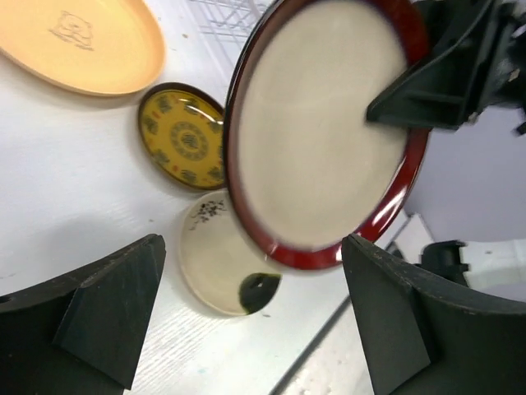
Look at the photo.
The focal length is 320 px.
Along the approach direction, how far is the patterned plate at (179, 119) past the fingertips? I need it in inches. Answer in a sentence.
Along the tool axis, the patterned plate at (179, 119) sits beyond the tool tip by 10.4in.
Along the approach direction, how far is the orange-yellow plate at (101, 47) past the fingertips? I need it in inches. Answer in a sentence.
Along the tool axis, the orange-yellow plate at (101, 47) sits beyond the tool tip by 11.7in.
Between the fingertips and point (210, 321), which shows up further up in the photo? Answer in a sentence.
In the photo, the fingertips appear further up.
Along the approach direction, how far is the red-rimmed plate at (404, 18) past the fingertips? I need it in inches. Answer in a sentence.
Along the tool axis, the red-rimmed plate at (404, 18) sits beyond the tool tip by 6.3in.
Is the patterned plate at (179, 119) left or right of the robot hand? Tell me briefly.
The patterned plate at (179, 119) lies to the gripper's left.
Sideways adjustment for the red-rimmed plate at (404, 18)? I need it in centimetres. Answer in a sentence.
With respect to the gripper tips, the lateral displacement of the red-rimmed plate at (404, 18) is 10.5cm to the right.
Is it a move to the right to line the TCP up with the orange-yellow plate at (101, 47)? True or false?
False
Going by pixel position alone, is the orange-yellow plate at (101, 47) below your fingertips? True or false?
False.
